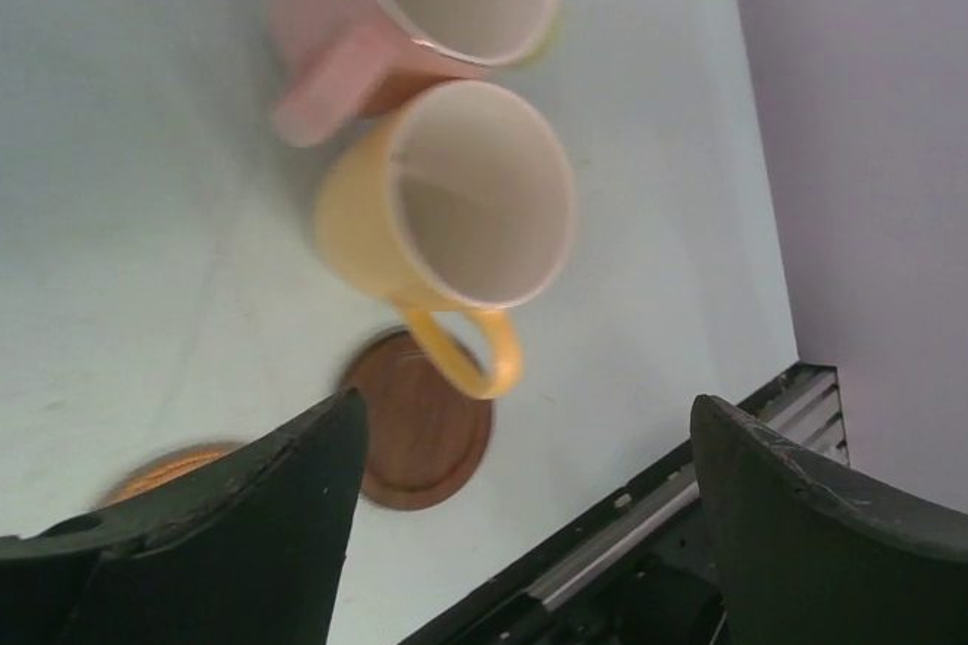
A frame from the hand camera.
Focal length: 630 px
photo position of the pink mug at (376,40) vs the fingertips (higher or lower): higher
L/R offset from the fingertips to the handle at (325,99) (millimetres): 61 left
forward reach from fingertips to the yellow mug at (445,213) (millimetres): 149
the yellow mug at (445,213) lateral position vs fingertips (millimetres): 38 left
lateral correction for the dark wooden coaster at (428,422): left
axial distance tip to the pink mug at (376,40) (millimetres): 116
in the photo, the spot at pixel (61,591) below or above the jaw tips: below
